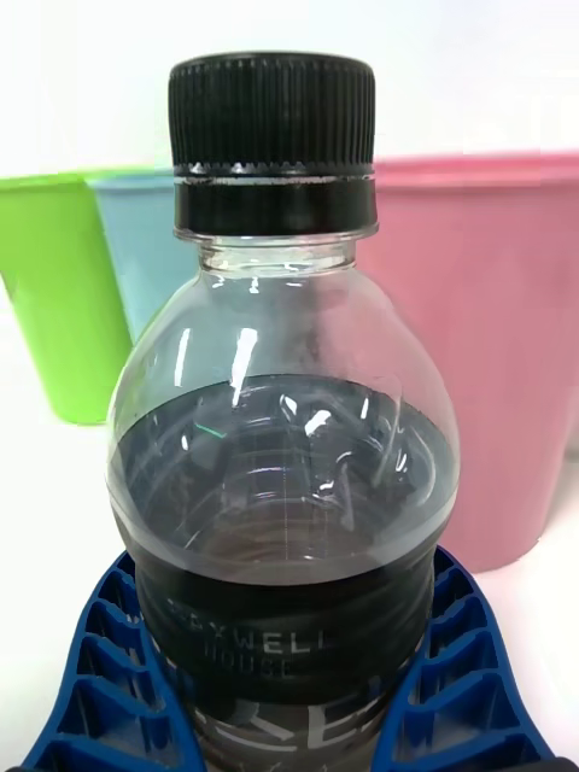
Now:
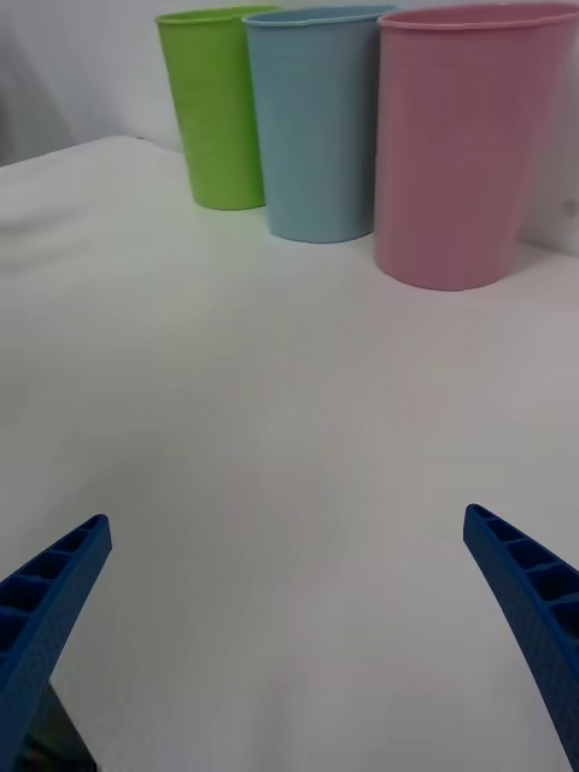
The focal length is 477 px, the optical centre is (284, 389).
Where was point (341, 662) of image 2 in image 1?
out of view
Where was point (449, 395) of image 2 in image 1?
out of view
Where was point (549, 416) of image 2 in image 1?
out of view
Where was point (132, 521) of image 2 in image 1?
out of view
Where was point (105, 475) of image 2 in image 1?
out of view
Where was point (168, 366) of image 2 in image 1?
out of view
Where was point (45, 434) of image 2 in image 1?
out of view
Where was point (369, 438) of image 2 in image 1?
out of view
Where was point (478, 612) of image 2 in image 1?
out of view
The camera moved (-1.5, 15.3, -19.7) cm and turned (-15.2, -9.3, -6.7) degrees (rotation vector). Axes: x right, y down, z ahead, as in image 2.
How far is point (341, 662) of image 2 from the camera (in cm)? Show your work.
Same point in image 1: out of view, so can't triangulate
Depth ≈ 23.4 cm
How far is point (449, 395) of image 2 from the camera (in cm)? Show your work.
Same point in image 1: out of view, so can't triangulate
Depth ≈ 37.3 cm
